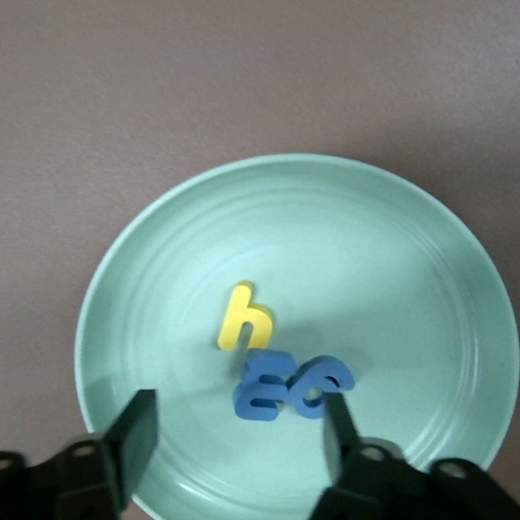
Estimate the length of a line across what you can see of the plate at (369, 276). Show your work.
Physical size ≈ 19.4 cm
Edges: (78, 395), (498, 275)
Apparent size = √((498 - 78)² + (395 - 275)²) = 437 px
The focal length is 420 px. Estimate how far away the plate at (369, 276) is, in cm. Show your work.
Distance = focal length × physical size / apparent size = 420 × 19.4 / 437 = 18.6 cm
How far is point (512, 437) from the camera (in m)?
0.219
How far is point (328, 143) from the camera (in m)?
0.196
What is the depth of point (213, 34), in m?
0.189
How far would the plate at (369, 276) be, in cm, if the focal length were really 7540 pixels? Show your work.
Distance = focal length × physical size / apparent size = 7540 × 19.4 / 437 = 334.7 cm
